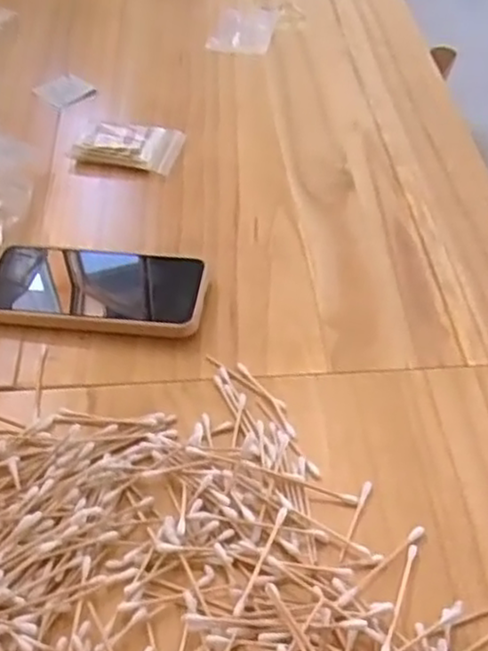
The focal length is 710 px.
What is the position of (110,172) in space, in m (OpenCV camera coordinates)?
(-0.125, -0.140, 0.678)

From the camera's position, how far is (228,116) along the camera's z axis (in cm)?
75.5

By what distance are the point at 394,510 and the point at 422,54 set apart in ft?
2.025

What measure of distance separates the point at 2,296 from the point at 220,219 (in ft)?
0.658

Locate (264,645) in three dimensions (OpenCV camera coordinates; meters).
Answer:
(0.011, 0.163, 0.347)

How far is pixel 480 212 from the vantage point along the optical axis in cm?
63.3

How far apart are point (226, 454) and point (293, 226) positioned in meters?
0.249

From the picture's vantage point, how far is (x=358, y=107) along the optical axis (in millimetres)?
755

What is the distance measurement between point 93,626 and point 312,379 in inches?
8.71

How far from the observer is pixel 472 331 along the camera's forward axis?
52.8 cm

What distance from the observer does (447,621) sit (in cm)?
35.2

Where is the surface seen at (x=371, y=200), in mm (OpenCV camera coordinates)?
(109, -105, 647)

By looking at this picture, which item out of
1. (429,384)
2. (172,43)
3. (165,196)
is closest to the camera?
(429,384)

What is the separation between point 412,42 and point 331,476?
0.631 m

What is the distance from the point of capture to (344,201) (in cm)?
64.2

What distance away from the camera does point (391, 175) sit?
0.678 meters

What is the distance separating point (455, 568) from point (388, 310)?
21.3cm

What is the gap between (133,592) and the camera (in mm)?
363

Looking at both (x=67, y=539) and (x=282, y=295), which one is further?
(x=282, y=295)

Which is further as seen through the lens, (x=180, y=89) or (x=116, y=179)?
(x=180, y=89)

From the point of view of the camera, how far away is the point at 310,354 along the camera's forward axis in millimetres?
516

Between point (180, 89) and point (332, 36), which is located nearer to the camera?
point (180, 89)

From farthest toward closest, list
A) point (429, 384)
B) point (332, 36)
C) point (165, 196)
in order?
1. point (332, 36)
2. point (165, 196)
3. point (429, 384)
